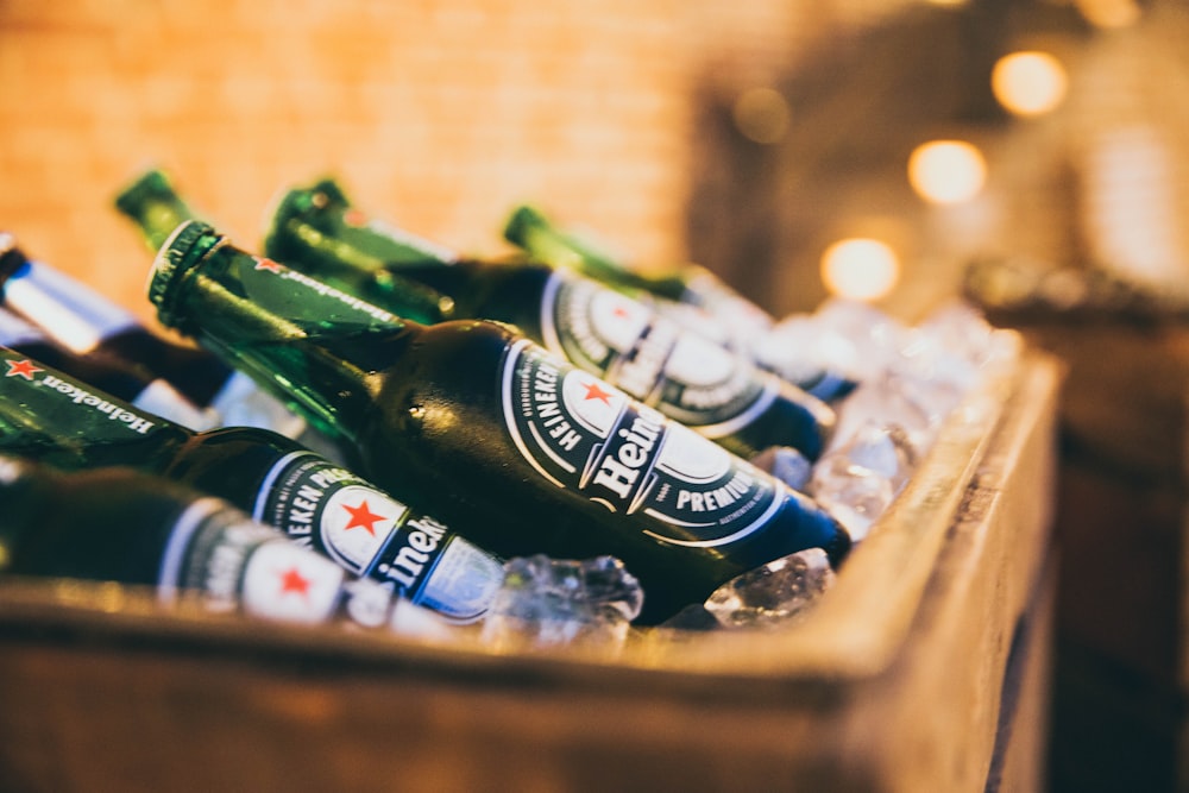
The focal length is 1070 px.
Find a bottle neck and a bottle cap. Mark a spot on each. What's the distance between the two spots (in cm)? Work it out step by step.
Bottle neck: at (281, 326), depth ~ 31.9 cm
Bottle cap: at (178, 265), depth ~ 31.2 cm
Gap in the image plane ~ 3.3 cm
Depth gap = 31.9 - 31.2 = 0.7 cm
Straight-line distance = sqrt(gap in the image plane**2 + depth gap**2) = sqrt(3.3**2 + 0.7**2) = 3.4 cm
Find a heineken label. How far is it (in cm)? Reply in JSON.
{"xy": [629, 454], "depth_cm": 28.0}
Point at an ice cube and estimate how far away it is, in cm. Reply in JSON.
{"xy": [562, 603], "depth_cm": 24.2}
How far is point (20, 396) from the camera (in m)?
0.28
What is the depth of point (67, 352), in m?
0.35
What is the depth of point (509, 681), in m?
0.19
